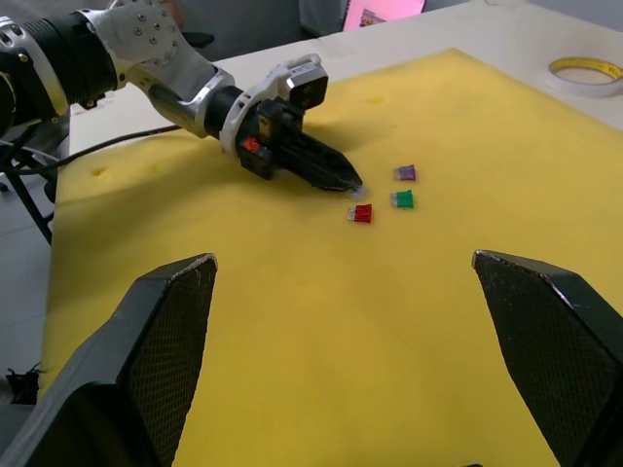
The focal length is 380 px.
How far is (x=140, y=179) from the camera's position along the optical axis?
359mm

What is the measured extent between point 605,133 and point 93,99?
18.36 inches

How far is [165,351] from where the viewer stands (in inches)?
2.71

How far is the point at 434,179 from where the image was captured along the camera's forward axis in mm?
327

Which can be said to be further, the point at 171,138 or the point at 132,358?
the point at 171,138

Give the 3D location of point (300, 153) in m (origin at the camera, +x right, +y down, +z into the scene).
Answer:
(-0.010, -0.064, 0.319)

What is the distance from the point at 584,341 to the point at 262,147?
28.4 centimetres

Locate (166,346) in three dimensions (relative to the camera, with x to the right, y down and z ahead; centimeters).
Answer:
(-2.7, 2.2, 6.9)

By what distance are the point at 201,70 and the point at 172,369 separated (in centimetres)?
31.7

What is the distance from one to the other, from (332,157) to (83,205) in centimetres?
22.9

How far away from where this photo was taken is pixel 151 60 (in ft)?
1.006

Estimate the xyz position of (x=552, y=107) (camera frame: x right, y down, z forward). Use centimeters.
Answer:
(26.0, -13.2, 40.9)

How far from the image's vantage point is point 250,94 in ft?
1.050

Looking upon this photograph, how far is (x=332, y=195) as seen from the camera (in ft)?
1.057

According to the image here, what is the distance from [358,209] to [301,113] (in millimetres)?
94

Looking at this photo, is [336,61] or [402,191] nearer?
[402,191]

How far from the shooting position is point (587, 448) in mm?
62

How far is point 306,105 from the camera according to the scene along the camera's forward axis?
14.06 inches

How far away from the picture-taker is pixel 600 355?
60mm

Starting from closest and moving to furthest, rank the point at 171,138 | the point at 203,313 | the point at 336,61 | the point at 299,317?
the point at 203,313, the point at 299,317, the point at 171,138, the point at 336,61

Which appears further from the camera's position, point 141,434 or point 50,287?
point 50,287

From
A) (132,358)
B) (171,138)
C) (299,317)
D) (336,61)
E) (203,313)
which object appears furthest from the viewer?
(336,61)

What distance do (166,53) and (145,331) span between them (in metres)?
0.312
